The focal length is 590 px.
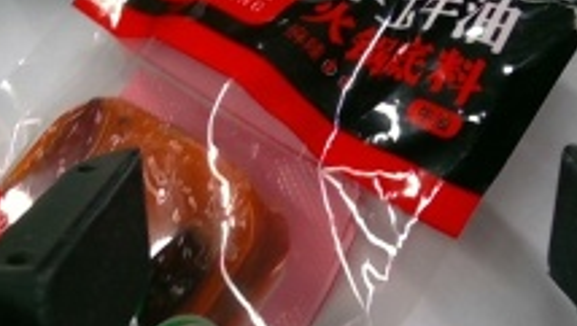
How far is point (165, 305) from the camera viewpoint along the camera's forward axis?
9.7cm

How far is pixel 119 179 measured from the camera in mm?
83

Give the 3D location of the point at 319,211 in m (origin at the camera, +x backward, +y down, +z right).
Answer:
(-0.120, 0.010, 0.006)

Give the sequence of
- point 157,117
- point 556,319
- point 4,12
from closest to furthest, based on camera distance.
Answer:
point 556,319, point 157,117, point 4,12

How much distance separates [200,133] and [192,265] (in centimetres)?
3.1

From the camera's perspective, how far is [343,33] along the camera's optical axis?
12.9 cm

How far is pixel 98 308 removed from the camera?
0.075m

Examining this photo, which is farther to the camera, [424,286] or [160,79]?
[160,79]

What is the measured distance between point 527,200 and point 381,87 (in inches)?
1.46

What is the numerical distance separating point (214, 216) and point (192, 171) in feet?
0.034

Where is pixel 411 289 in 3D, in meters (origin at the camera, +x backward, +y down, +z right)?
(-0.115, 0.025, 0.024)

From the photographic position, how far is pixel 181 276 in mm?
103

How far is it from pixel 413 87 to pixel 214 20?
2.01 inches

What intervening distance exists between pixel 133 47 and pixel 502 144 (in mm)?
90

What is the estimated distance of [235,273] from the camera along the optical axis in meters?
0.113

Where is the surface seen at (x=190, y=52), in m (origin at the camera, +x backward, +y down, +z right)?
(-0.136, -0.026, -0.023)

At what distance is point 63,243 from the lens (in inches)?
2.64

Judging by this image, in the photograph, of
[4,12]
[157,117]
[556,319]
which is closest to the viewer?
[556,319]

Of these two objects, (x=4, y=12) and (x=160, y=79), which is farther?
(x=4, y=12)

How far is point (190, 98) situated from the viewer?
0.434 ft

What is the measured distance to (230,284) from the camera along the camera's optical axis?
11.2cm

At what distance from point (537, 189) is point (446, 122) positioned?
0.083ft
